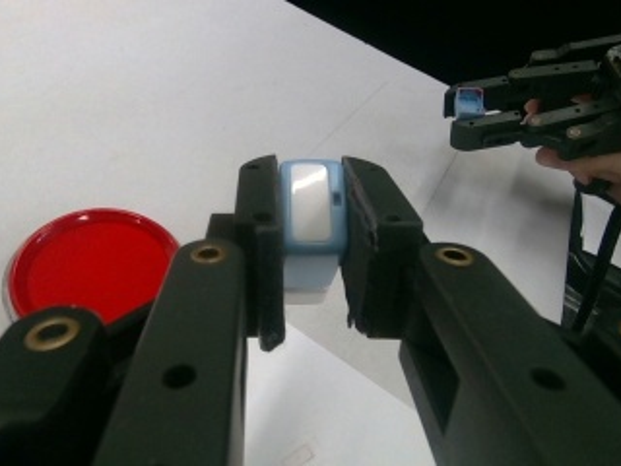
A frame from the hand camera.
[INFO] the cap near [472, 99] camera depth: 29cm
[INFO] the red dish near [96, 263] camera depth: 19cm
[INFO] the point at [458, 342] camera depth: 7cm
